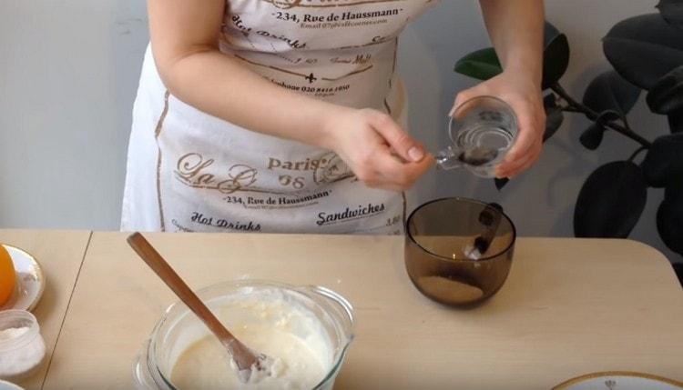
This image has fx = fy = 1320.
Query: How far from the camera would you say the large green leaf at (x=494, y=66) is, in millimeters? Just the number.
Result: 1952
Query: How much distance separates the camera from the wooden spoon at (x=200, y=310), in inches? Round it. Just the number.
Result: 53
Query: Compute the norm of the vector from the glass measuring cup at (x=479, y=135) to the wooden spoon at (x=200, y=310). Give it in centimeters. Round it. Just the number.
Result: 37
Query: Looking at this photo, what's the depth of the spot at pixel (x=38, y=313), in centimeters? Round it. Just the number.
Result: 143
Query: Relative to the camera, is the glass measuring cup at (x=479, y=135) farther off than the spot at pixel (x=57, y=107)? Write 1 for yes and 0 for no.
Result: 0
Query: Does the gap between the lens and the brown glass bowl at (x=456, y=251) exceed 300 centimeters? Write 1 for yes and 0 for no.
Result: 0
